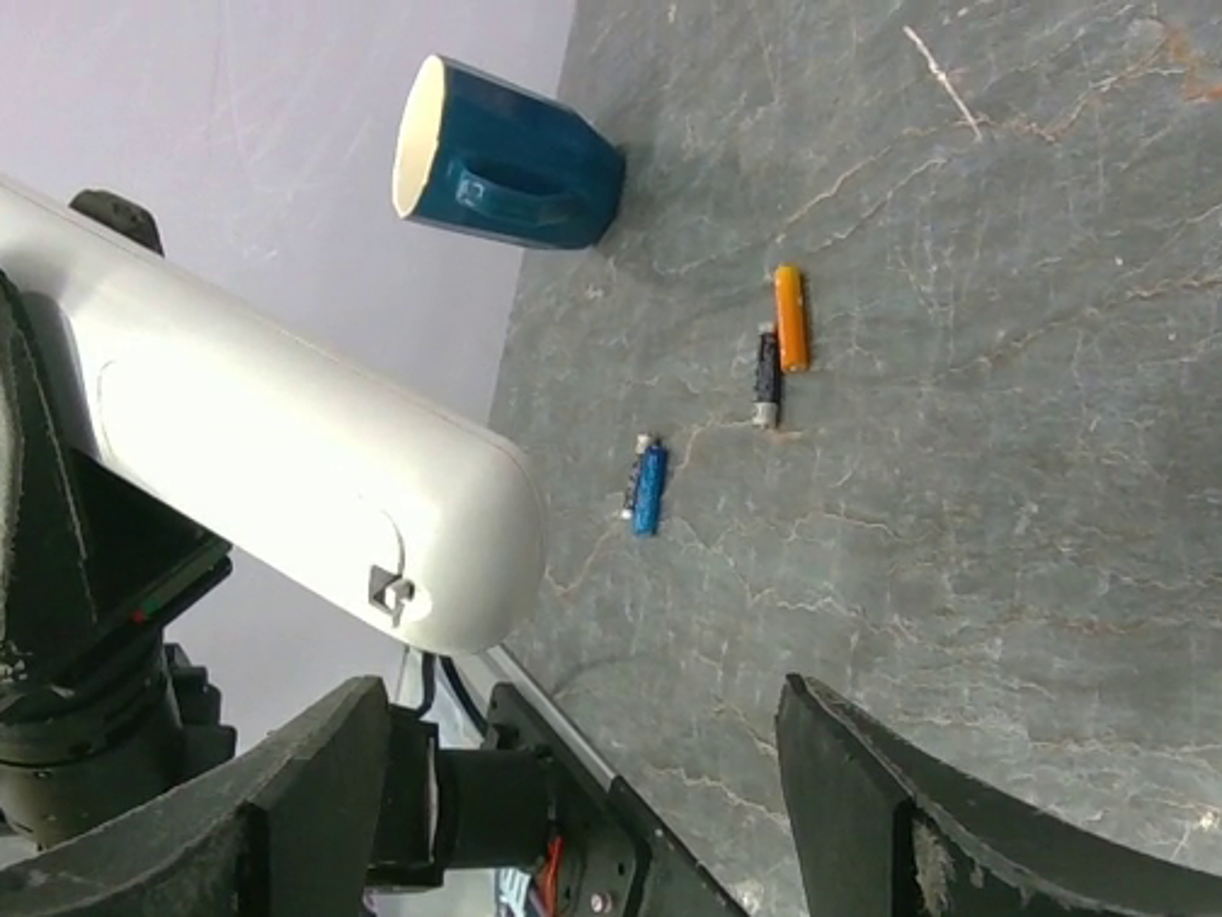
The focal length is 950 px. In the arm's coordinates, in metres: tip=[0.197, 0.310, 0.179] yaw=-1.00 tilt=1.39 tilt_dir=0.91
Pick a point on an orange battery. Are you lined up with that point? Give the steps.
Orange battery: pixel (786, 280)
Spot straight below the gripper: (1199, 750)
Error right in the picture ≈ -0.115 m
Error up in the picture ≈ 0.199 m
Picture right, in the arm's axes = (cos(yaw), sin(yaw)) = (cos(-1.00), sin(-1.00)) = (0.540, -0.841)
Picture up, in the arm's axes = (-sin(yaw), cos(yaw)) = (0.841, 0.540)
Move = error right × picture right + error up × picture up = -0.115 × (0.540, -0.841) + 0.199 × (0.841, 0.540) = (0.105, 0.204) m
Goal = tip + move = (0.197, 0.310) + (0.105, 0.204) = (0.302, 0.514) m
Distance to move = √(0.105² + 0.204²) = 0.229 m
Lined up (within 0.02 m)? 0.229 ≥ 0.02, so no
